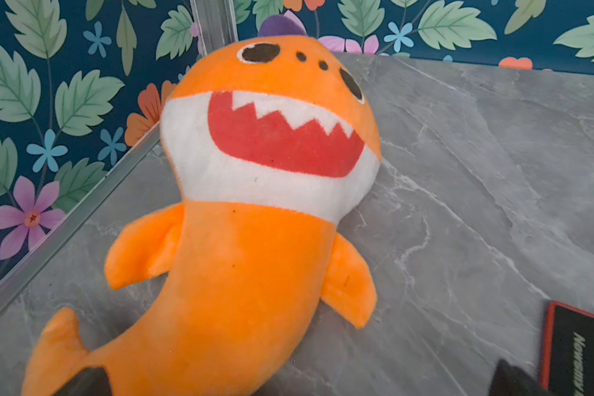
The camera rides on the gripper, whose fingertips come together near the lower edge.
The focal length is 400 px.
Is the arm lined up on the orange shark toy at (250,205), give or take 1.3 centimeters? no
Report the distance the orange shark toy at (250,205) lies ahead of the fingertips along the gripper's heading. ~8.8 centimeters
